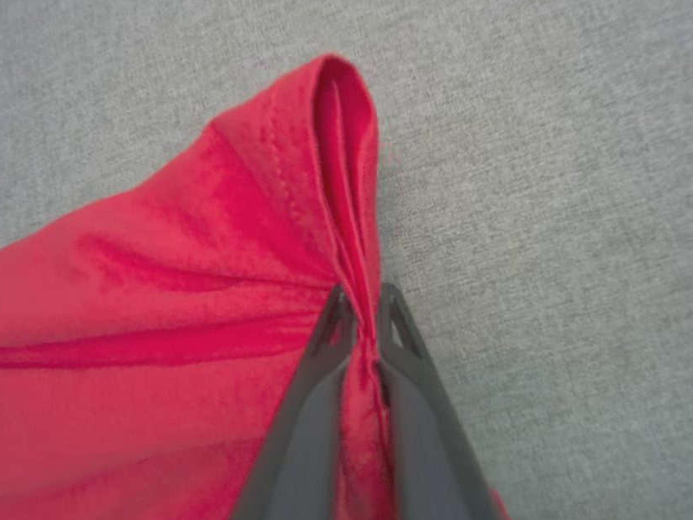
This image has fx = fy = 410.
Prompt: Please report the distance between the lens and pixel (x=588, y=85). In millimetres, please.
Response: 118

Prompt: How far off is pixel (x=524, y=129) from whoever took this picture (millimetres)?
Response: 120

Prompt: Give the 3D distance separating pixel (x=676, y=272) and pixel (x=615, y=481). In millimetres, please.
Response: 59

Prompt: What's the length of the vector from pixel (x=524, y=129) to pixel (x=572, y=267) (millimetres)?
Response: 42

Prompt: distance from pixel (x=482, y=156) to pixel (x=553, y=461) (millimetres)?
Response: 88

Prompt: please estimate depth for pixel (x=572, y=267)
In millimetres, please.
Response: 114

